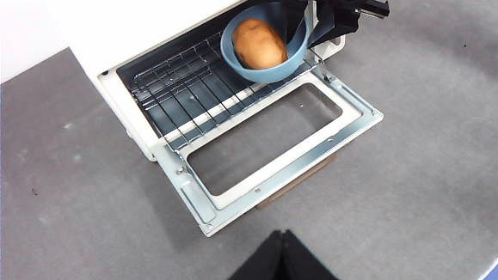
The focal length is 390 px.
Query: Looking at the potato, how wide is it in inches?
Result: 2.6 inches
Query: Depth estimate for the potato, please. Measure in inches.
Result: 20.6 inches
